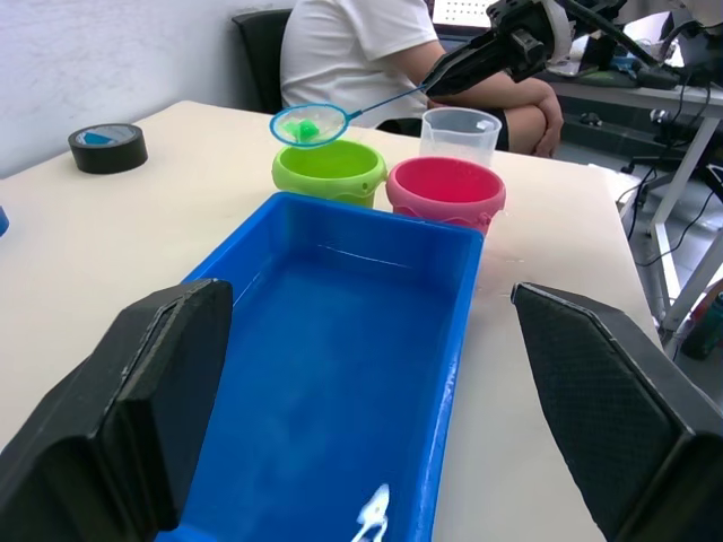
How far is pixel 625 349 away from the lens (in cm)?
6.7

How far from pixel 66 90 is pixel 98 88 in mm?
58

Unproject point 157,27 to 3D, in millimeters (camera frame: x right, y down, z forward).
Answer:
(-378, -465, 814)

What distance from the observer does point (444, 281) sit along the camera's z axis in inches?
15.56

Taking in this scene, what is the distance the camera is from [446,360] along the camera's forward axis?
0.254 meters

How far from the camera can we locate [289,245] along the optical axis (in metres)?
0.436

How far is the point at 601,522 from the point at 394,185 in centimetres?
36.2

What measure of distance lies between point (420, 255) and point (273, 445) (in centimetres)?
20.3

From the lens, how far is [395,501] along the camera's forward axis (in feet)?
0.821

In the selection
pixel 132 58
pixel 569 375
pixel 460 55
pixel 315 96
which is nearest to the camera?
pixel 569 375

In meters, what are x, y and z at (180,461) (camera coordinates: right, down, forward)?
(-0.028, 0.029, 0.069)

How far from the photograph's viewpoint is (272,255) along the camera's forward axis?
0.423 meters

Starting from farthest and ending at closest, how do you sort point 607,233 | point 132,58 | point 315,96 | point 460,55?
point 315,96 > point 132,58 > point 607,233 > point 460,55

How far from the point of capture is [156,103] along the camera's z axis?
85.3cm

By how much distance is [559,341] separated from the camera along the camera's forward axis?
8.3cm

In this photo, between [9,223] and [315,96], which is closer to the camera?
[9,223]

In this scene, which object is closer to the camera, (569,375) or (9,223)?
(569,375)

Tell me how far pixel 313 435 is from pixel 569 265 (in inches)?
13.19

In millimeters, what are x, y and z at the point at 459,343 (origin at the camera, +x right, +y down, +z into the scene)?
(59, 41, 264)

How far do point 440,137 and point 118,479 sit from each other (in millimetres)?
477

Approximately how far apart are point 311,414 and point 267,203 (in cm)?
19.7

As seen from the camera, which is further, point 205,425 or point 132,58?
point 132,58

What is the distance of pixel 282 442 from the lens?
27.6 centimetres
